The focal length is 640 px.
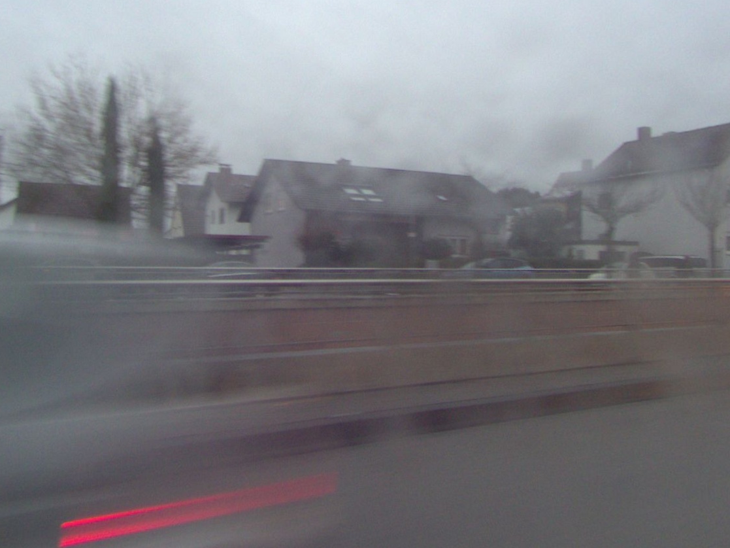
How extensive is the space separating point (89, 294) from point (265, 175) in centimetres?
4389

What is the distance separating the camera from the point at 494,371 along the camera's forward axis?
726cm

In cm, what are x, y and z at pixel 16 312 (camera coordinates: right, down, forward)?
(-99, 11, 174)

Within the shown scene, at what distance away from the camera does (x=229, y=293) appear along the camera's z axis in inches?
93.7

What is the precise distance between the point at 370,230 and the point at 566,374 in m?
35.7

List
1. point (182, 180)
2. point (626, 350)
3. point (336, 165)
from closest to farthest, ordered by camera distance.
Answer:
point (626, 350), point (182, 180), point (336, 165)

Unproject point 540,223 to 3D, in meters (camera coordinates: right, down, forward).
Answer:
(11.18, -3.17, 42.94)

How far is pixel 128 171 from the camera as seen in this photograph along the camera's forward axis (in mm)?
26544

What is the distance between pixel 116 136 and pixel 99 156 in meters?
1.10

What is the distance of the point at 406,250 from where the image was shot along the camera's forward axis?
103 feet

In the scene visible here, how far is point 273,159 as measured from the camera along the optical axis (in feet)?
143

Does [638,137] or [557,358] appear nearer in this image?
[557,358]

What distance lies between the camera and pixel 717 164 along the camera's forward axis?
40.9 m

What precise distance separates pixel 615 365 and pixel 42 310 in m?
7.75

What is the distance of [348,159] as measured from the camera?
157 feet

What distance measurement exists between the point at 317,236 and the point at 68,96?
13.9 metres

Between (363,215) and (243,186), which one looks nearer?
(363,215)

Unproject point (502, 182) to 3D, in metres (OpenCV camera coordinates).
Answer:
(4.32, -2.82, 20.96)

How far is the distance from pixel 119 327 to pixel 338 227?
3978 cm

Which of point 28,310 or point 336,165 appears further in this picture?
point 336,165

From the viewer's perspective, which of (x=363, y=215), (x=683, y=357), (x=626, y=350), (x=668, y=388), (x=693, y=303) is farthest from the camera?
(x=363, y=215)

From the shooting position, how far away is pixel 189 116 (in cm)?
2490

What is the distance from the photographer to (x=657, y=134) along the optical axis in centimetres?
4829
